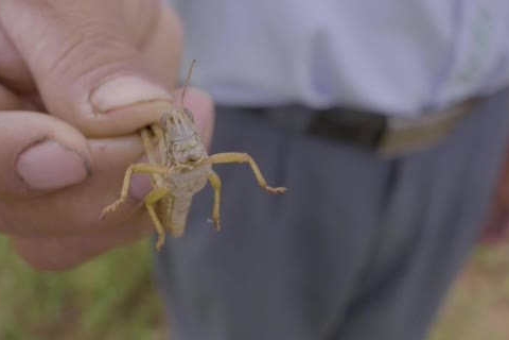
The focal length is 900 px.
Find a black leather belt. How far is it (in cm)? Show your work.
Position in the image: (376, 128)
Edge pixels: (256, 113), (470, 111)
Apparent size = √((470 − 256)² + (113 − 111)²) = 214 px
True size ≈ 18.0 cm
Depth = focal length × true size / apparent size = 900 × 18.0 / 214 = 75.7 cm
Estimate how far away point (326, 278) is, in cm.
84.0
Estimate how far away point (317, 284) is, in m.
0.844
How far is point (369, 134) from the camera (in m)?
0.754
